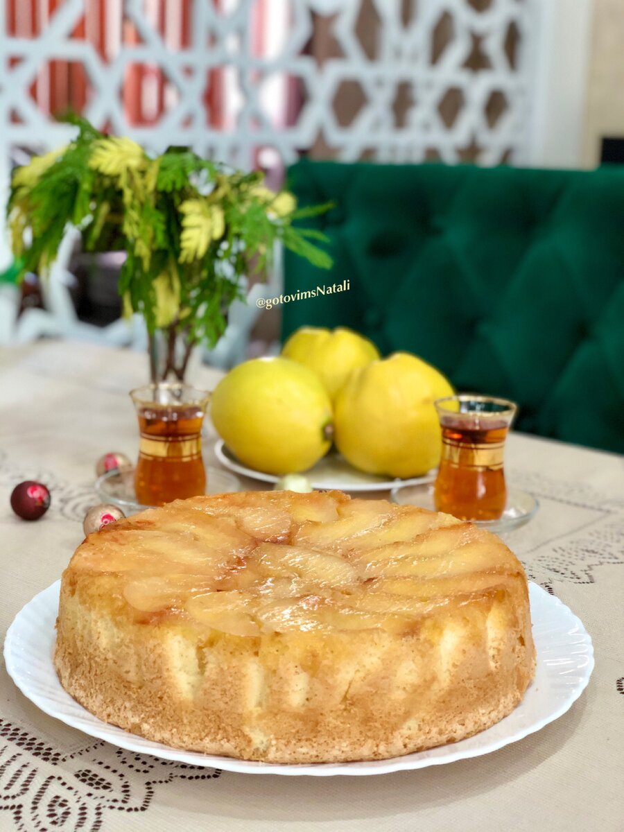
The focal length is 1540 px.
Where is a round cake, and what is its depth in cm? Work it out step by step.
Pixel: (294, 627)
Endpoints: (57, 620), (530, 634)
Size in pixels = sqrt((530 - 57)**2 + (634 - 620)**2) = 473 px
Actual size ~ 25.2 cm
Depth = focal length * actual size / size in pixels = 1540 * 25.2 / 473 = 82.0 cm
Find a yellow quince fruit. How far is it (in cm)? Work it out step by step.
Pixel: (273, 415)
Endpoints: (223, 378), (324, 453)
Size in pixels = sqrt((324 - 223)**2 + (453 - 378)**2) = 126 px
Actual size ~ 9.7 cm
Depth = focal length * actual size / size in pixels = 1540 * 9.7 / 126 = 118.6 cm
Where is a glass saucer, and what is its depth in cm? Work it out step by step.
Pixel: (505, 523)
Endpoints: (390, 492), (533, 514)
Size in pixels = sqrt((533 - 390)**2 + (514 - 492)**2) = 145 px
Actual size ~ 10.7 cm
Depth = focal length * actual size / size in pixels = 1540 * 10.7 / 145 = 113.6 cm
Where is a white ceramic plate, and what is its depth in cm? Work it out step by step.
Pixel: (321, 473)
Endpoints: (216, 457), (429, 481)
Size in pixels = sqrt((429 - 216)**2 + (481 - 457)**2) = 214 px
Actual size ~ 16.5 cm
Depth = focal length * actual size / size in pixels = 1540 * 16.5 / 214 = 118.7 cm
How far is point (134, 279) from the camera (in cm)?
121.3
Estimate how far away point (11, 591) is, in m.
0.981
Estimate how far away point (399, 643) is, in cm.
79.9
